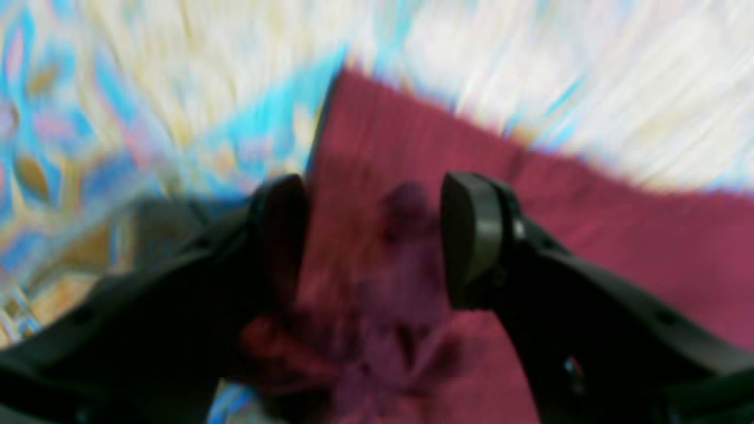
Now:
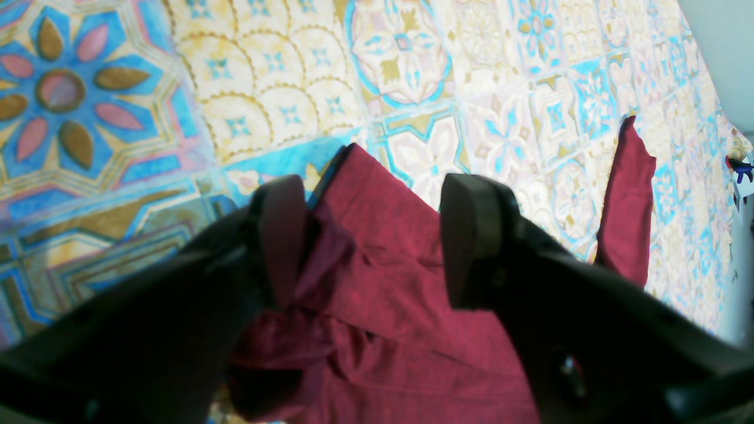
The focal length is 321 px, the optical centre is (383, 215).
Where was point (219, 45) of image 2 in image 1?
out of view
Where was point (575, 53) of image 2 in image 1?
out of view
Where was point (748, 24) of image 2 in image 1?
out of view
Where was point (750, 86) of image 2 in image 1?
out of view
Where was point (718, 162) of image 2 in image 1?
out of view
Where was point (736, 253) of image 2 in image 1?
out of view
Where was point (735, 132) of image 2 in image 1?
out of view
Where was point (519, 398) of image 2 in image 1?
hidden
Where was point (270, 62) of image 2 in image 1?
out of view
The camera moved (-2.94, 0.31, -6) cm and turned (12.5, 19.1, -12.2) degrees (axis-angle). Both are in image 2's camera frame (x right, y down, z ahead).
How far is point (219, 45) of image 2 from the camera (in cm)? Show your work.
In image 1: out of view, so can't triangulate
Depth ≈ 15.6 cm
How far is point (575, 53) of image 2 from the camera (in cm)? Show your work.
In image 1: out of view, so can't triangulate
Depth ≈ 34.5 cm
